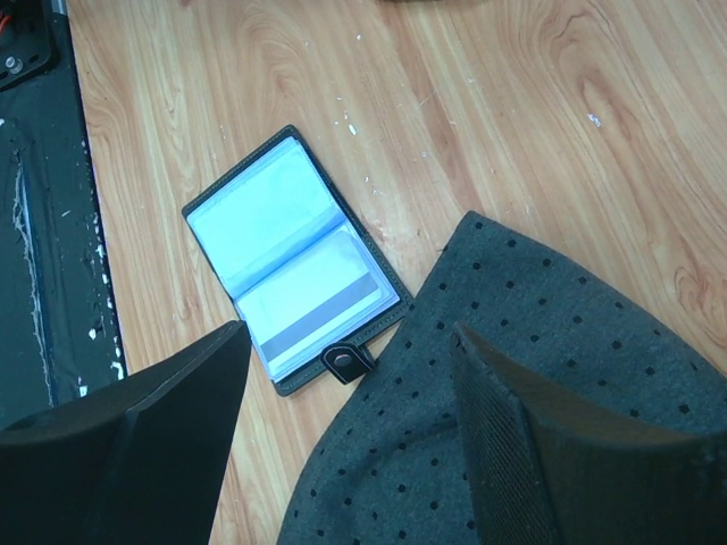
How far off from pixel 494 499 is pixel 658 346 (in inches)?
7.04

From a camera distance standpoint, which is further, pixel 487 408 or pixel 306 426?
pixel 306 426

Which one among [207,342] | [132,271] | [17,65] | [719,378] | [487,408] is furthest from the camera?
[17,65]

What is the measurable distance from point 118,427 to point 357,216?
0.846 feet

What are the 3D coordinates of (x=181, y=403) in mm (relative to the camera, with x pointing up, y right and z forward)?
(-26, -36, 97)

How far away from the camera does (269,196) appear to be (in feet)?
1.083

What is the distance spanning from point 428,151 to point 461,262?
3.23 inches

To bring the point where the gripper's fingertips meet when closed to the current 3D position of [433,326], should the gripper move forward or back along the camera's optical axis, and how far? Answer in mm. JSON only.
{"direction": "forward", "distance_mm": 138}

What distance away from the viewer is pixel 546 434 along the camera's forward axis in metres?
0.070

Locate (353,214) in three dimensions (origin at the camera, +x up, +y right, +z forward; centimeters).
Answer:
(3.8, -0.6, 32.1)

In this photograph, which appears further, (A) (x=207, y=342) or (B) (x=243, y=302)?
(B) (x=243, y=302)

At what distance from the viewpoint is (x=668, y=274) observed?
26.5 centimetres

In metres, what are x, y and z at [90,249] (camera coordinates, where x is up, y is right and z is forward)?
(0.018, -0.214, 0.381)

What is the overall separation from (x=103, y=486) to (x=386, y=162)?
10.97 inches

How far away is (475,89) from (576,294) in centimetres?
14.9

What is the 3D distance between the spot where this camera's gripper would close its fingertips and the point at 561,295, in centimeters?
15.3

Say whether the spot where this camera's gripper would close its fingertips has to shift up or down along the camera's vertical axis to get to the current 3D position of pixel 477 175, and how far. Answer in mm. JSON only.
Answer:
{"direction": "up", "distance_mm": 79}

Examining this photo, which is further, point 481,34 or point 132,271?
point 132,271

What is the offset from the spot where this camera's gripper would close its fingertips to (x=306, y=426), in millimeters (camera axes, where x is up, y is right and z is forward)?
(-78, -30, 159)

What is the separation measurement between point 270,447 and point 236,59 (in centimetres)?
28.4

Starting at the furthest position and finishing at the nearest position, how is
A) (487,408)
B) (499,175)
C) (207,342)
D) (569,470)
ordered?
(499,175), (207,342), (487,408), (569,470)

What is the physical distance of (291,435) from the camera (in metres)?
0.310

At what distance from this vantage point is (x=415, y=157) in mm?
318

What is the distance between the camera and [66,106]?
41.3 cm

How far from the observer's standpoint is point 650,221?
272mm

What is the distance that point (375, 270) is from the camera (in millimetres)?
302

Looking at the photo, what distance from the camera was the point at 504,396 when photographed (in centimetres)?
9.0
